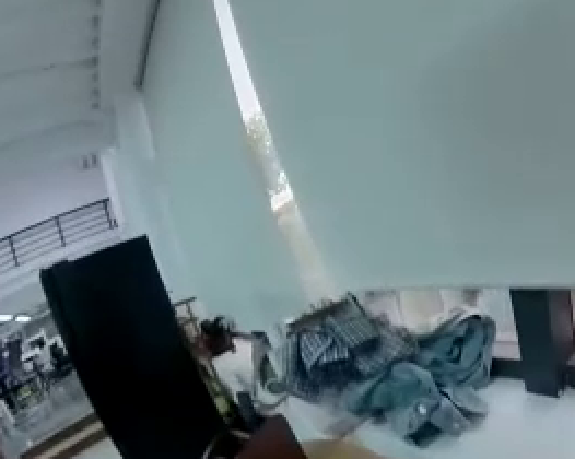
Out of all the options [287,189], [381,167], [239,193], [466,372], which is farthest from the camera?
[239,193]

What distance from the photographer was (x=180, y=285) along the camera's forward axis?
2.776 meters

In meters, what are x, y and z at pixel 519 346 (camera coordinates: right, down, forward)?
(0.430, 0.205, 0.490)

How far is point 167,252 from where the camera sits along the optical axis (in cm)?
278.8

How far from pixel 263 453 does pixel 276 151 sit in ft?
2.923

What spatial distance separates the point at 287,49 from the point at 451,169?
62.5 centimetres

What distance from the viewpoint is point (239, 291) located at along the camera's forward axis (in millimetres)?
1857

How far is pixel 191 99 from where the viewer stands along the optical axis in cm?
177.7

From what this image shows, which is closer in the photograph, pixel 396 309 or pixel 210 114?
pixel 396 309

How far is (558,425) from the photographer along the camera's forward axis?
1.186 ft

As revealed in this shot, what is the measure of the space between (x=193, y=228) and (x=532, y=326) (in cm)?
212.7

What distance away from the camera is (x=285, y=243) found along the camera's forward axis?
4.066 feet

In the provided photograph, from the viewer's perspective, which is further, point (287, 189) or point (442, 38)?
point (287, 189)

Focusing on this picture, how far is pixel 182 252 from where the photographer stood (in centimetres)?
281.1

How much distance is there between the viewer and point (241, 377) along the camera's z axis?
164.9cm

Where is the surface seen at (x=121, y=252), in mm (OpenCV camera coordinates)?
(-589, 55, 1232)

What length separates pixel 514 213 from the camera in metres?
0.456

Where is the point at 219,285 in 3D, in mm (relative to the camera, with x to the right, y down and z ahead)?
(-424, 328, 2141)

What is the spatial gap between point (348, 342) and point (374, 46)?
0.605 metres

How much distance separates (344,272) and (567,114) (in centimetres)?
69.6

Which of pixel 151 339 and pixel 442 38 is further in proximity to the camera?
pixel 151 339

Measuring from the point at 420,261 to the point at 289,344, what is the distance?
1.096 feet

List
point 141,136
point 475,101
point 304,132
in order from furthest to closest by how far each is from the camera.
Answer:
1. point 141,136
2. point 304,132
3. point 475,101
